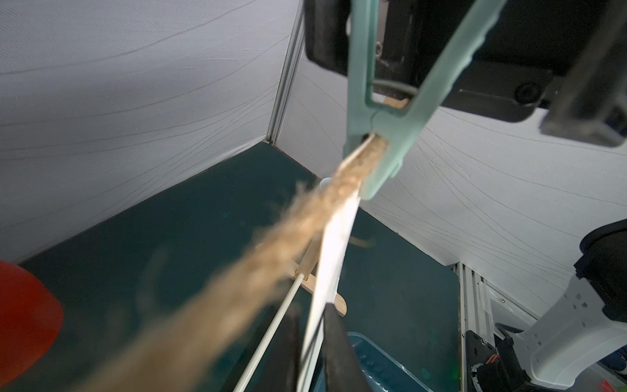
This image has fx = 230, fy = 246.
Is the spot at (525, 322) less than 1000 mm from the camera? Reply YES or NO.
YES
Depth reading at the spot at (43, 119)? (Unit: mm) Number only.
273
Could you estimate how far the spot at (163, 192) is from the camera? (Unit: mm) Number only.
507
